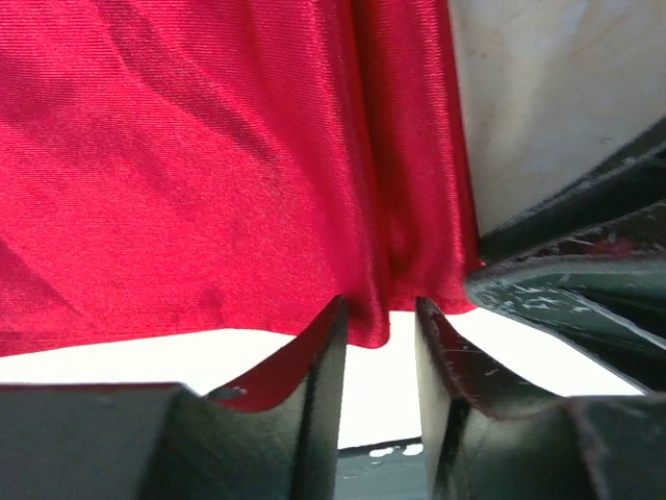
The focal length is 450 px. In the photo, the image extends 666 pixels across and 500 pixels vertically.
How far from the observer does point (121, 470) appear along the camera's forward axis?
31 millimetres

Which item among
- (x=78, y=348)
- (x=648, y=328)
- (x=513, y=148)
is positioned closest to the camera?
(x=648, y=328)

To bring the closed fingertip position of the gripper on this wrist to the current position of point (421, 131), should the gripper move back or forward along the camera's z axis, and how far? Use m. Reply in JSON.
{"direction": "back", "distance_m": 0.030}

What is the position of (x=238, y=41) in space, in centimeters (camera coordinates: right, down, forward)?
(-2.3, -5.1, 11.2)

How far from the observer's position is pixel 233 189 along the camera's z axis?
13.7 centimetres

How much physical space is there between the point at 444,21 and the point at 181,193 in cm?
8.8

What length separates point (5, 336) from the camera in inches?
7.17

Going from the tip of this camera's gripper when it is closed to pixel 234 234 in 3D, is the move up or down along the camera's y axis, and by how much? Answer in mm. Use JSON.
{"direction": "up", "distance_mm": 24}

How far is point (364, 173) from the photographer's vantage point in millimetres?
122

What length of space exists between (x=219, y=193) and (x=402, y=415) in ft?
0.435

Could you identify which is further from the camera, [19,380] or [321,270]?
[19,380]

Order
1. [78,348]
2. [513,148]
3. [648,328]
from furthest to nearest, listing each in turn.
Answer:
[78,348], [513,148], [648,328]

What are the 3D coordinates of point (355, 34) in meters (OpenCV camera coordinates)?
(0.006, -0.052, 0.108)

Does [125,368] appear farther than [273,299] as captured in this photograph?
Yes

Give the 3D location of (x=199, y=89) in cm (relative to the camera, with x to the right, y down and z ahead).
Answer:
(-3.4, -4.2, 12.1)

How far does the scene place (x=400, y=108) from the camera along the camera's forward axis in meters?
0.116

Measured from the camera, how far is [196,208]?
0.143m

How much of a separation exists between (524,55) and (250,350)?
5.63 inches

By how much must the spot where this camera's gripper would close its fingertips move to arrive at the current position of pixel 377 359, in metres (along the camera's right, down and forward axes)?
(0.002, 0.026, 0.035)

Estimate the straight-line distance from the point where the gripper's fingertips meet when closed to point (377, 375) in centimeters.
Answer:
5.3

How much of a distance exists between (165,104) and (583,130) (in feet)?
0.373

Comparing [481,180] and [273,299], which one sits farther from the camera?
[273,299]

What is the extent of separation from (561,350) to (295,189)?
0.124 meters

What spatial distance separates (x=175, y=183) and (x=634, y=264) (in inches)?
4.75

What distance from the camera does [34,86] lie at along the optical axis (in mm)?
124

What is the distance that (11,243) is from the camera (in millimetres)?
156

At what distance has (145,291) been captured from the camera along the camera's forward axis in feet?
0.538
